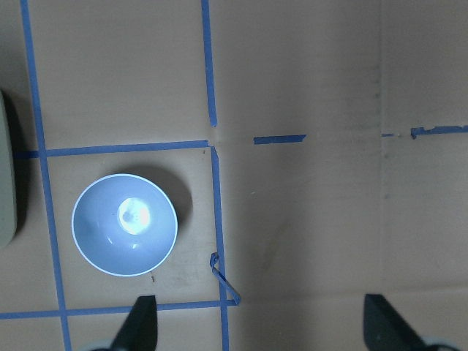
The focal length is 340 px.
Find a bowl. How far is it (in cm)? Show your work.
Location: (124, 219)
Edges: (72, 225), (177, 225)
Size in the image = 177 − 72 = 105 px
Real size ≈ 13.6 cm
Depth = focal length × real size ÷ size in the image = 340 × 13.6 ÷ 105 = 44.0 cm
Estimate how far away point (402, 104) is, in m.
0.471
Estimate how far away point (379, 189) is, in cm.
48.7
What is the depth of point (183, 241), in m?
0.494
